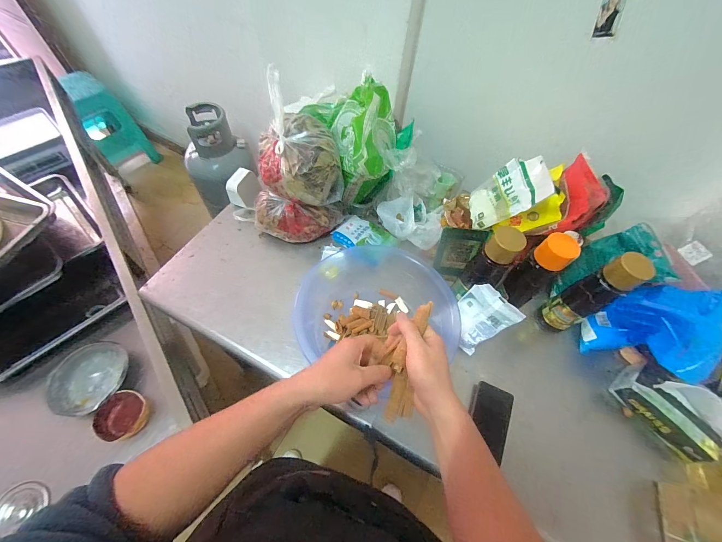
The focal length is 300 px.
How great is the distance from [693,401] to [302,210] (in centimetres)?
85.4

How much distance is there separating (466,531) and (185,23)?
1.576 meters

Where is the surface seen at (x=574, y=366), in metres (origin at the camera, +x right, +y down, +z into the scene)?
(0.484, 0.216, 0.689)

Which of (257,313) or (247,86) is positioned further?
(247,86)

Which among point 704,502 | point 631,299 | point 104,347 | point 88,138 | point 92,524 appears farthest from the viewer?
point 88,138

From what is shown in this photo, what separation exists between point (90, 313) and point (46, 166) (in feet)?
1.340

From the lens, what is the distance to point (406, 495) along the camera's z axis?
1.053 meters

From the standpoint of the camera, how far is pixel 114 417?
67.1 centimetres

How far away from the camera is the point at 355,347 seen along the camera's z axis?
38.2 cm

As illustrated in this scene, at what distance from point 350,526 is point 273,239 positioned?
0.588 m

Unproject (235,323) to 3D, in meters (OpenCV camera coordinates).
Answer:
(-0.285, 0.118, 0.689)

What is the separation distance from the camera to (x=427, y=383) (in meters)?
0.365

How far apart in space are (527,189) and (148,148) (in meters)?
1.459

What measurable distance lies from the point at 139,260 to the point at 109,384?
1.047 ft

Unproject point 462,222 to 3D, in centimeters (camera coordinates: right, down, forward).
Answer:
(22.7, -10.9, 68.1)

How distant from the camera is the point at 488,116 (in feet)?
3.178

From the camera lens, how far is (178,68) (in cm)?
119.6

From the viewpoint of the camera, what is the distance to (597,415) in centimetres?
64.2

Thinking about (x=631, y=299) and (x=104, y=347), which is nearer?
(x=631, y=299)

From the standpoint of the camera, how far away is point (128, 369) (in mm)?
717

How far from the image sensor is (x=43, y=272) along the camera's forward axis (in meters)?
0.688

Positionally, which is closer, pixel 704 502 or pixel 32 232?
pixel 704 502

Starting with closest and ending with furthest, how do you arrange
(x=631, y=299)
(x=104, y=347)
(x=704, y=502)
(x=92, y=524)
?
(x=92, y=524), (x=704, y=502), (x=631, y=299), (x=104, y=347)
